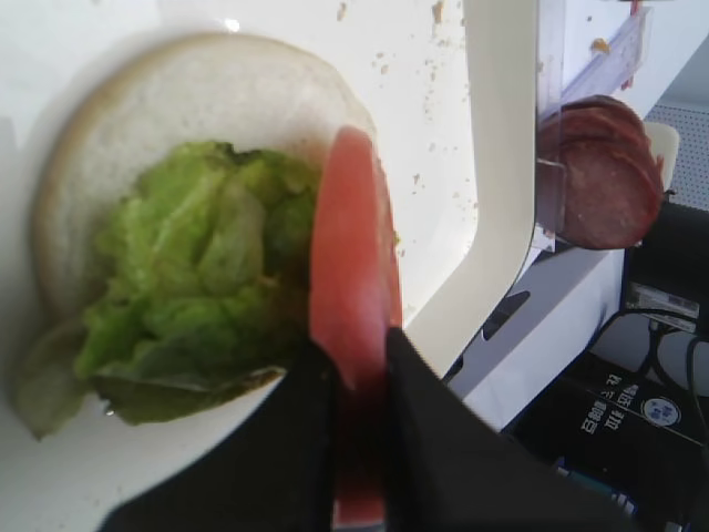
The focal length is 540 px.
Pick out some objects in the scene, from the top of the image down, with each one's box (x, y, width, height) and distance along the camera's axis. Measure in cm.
1. white tray: [0, 0, 536, 532]; 20.8 cm
2. clear plastic container: [532, 0, 33, 250]; 24.5 cm
3. clear plastic container: [561, 8, 90, 95]; 32.1 cm
4. round white bread: [33, 33, 341, 287]; 11.8 cm
5. sliced salami: [563, 95, 82, 39]; 23.9 cm
6. sliced salami: [537, 106, 111, 47]; 23.4 cm
7. sliced salami: [559, 140, 103, 109]; 23.2 cm
8. green lettuce: [17, 142, 301, 292]; 10.1 cm

